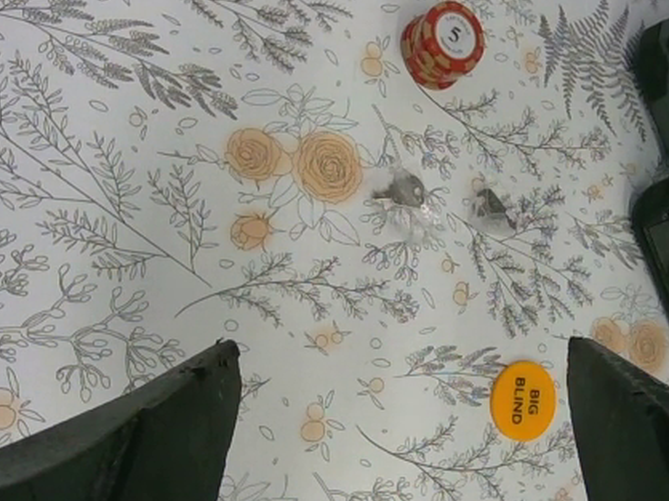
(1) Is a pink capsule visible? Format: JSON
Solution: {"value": false}
(2) dist the floral worktop at x=80, y=212 to the point at x=484, y=309? (in metres) Format: JSON
Solution: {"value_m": 0.222}
(3) Quick one: depth of the point at x=197, y=50? (in metres) Format: JSON
Solution: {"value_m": 0.322}
(4) Depth reading at the point at x=47, y=92? (in metres) Format: JSON
Solution: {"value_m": 0.295}
